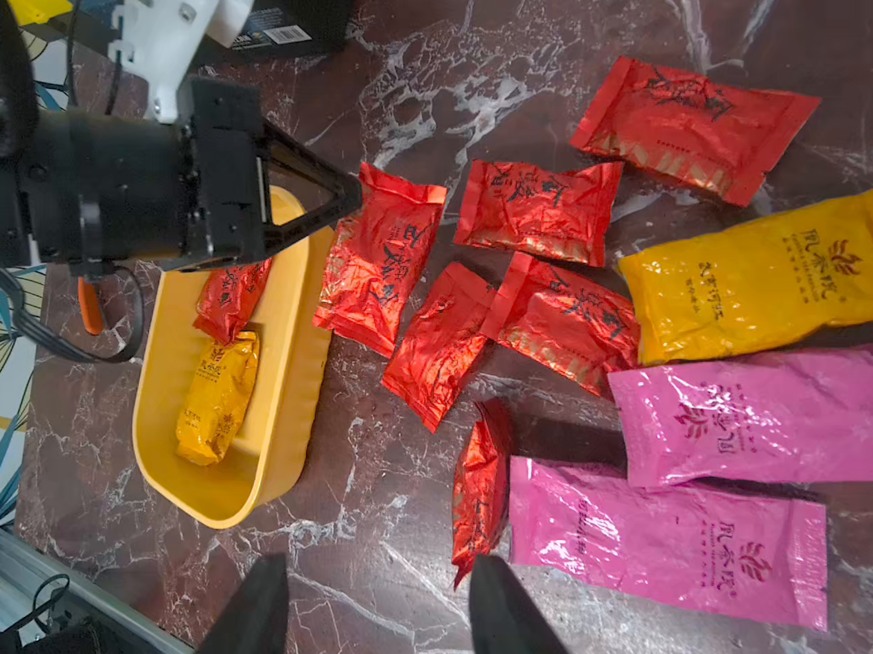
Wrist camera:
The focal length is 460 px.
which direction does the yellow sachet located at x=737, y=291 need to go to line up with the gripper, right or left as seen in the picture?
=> Left
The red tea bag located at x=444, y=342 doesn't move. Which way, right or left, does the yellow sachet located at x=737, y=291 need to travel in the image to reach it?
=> Left
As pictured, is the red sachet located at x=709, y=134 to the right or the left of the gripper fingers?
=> Right
